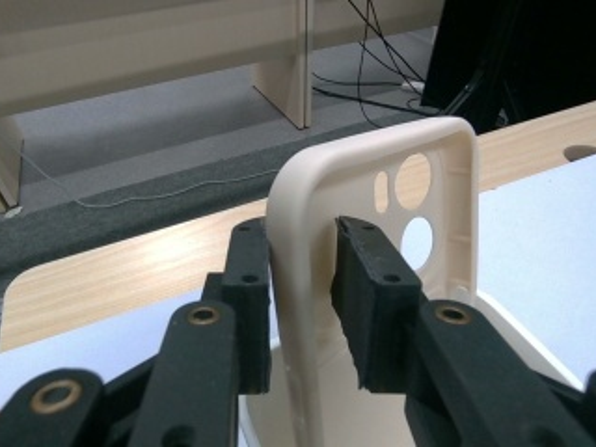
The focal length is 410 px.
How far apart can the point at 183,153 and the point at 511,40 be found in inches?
46.07

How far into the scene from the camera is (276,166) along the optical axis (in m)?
1.519

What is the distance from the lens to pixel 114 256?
330mm

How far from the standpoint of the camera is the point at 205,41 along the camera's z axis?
1307 mm

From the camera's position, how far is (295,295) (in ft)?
0.316

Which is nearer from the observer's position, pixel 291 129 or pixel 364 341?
pixel 364 341

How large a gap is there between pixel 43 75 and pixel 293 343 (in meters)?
1.379

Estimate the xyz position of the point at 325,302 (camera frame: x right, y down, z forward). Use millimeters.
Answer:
(7, 22, 112)

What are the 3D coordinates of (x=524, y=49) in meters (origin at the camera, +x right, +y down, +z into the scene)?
(0.667, -0.515, 1.236)

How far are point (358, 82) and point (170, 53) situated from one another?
0.998 meters

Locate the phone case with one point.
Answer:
[434,140]

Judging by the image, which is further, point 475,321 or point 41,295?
point 41,295

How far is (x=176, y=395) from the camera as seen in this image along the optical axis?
2.01 inches

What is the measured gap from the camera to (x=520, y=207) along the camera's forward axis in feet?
1.110

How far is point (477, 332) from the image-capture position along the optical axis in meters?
0.066

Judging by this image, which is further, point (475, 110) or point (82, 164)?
point (82, 164)

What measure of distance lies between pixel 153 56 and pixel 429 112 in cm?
110.7

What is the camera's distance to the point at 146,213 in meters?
1.331
